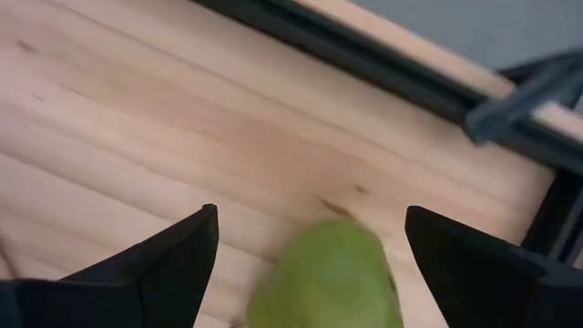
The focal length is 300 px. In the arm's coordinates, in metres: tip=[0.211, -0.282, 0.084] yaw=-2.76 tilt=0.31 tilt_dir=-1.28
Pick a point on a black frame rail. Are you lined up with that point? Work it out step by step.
Black frame rail: pixel (383, 67)
Going straight down, the gripper lands at: (301, 186)
Error right in the image ≈ 0.048 m
Error up in the image ≈ 0.073 m
Image right, in the arm's axes = (cos(yaw), sin(yaw)) = (cos(-2.76), sin(-2.76)) = (-0.928, -0.372)
Image up, in the arm's axes = (-sin(yaw), cos(yaw)) = (0.372, -0.928)
Move = error right * image right + error up * image up = 0.048 * (-0.928, -0.372) + 0.073 * (0.372, -0.928) = (-0.017, -0.086) m
Target = tip + move = (0.211, -0.282) + (-0.017, -0.086) = (0.194, -0.368) m
Distance to move = sqrt((-0.017)^2 + (-0.086)^2) = 0.088 m
Lined up (within 0.02 m)? 0.088 >= 0.02, so no
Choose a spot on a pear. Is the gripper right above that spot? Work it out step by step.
Pear: pixel (328, 274)
Going straight down, the gripper lands at: (301, 186)
Error right in the image ≈ 0.014 m
Error up in the image ≈ -0.048 m
Image right, in the arm's axes = (cos(yaw), sin(yaw)) = (cos(-2.76), sin(-2.76)) = (-0.928, -0.372)
Image up, in the arm's axes = (-sin(yaw), cos(yaw)) = (0.372, -0.928)
Move = error right * image right + error up * image up = 0.014 * (-0.928, -0.372) + (-0.048) * (0.372, -0.928) = (-0.031, 0.039) m
Target = tip + move = (0.211, -0.282) + (-0.031, 0.039) = (0.180, -0.243) m
Distance to move = sqrt((-0.031)^2 + 0.039^2) = 0.050 m
Lined up (within 0.02 m)? 0.050 >= 0.02, so no
